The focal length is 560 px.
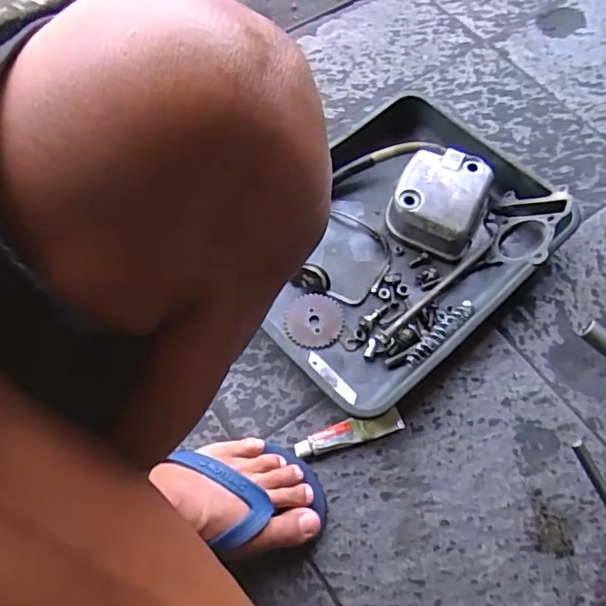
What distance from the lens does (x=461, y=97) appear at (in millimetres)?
755

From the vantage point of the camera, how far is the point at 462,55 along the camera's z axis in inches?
30.84

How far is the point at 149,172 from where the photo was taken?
0.182m

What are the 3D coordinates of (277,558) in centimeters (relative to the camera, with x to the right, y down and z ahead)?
(-2.3, 23.4, 51.1)

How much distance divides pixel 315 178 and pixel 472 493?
0.420m

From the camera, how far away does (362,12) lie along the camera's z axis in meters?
0.844

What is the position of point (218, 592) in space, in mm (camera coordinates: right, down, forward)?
(-39, 135, 261)

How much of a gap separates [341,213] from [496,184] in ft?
0.608

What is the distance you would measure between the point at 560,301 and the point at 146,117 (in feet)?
1.848

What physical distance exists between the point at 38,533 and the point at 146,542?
44 mm

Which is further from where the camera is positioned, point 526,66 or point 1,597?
point 526,66

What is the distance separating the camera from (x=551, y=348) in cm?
59.7

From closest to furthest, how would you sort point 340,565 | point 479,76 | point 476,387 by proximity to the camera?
point 340,565, point 476,387, point 479,76

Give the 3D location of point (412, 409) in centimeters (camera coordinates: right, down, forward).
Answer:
(11.1, 10.9, 56.9)

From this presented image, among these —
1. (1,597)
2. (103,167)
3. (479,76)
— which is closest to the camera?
(103,167)

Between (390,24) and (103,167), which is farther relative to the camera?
(390,24)

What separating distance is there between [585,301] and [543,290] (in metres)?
0.046

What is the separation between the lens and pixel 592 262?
0.639m

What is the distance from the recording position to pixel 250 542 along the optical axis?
0.480 metres

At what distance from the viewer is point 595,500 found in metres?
0.529

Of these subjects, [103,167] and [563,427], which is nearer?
[103,167]

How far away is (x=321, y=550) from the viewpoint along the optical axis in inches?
20.26

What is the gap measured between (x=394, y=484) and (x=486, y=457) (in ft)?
0.312
